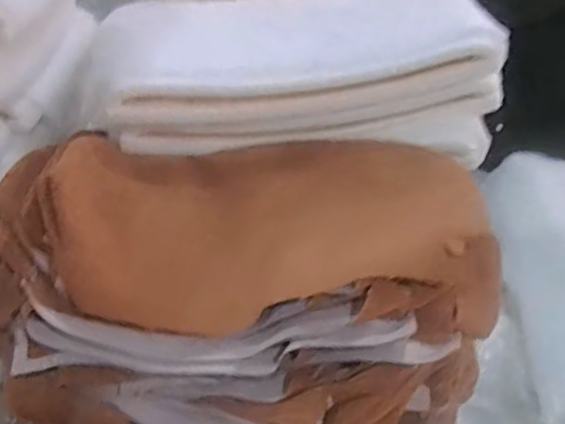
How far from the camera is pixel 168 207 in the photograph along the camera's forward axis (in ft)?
2.120

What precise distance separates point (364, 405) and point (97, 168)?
0.350 metres

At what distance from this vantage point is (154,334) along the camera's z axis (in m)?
0.554

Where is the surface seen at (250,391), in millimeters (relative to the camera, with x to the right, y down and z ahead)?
(-28, 158, 560)

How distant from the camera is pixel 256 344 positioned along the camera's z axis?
55.3 cm

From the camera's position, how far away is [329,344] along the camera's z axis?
53.5 centimetres

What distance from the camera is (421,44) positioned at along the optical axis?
0.726 metres

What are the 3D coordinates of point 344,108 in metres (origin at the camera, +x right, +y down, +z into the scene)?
(0.073, -0.121, 0.732)

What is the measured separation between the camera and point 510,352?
3.234 feet

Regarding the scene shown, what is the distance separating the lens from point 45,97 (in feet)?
2.358

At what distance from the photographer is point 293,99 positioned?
0.706m

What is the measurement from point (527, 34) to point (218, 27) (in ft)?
2.897

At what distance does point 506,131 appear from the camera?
146.1 centimetres

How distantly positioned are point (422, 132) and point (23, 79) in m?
0.461

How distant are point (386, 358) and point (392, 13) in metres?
0.443

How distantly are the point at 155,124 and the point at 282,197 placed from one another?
0.523 feet

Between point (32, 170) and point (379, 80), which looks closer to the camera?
point (32, 170)

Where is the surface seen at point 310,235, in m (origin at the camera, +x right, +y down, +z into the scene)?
(0.029, 0.023, 0.637)

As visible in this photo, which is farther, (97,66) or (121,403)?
(97,66)

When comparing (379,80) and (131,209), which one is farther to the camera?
(379,80)

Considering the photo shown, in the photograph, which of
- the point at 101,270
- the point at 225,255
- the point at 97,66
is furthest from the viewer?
the point at 97,66

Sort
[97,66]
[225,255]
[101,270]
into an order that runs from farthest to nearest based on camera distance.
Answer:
[97,66]
[225,255]
[101,270]

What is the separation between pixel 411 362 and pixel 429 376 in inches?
2.81
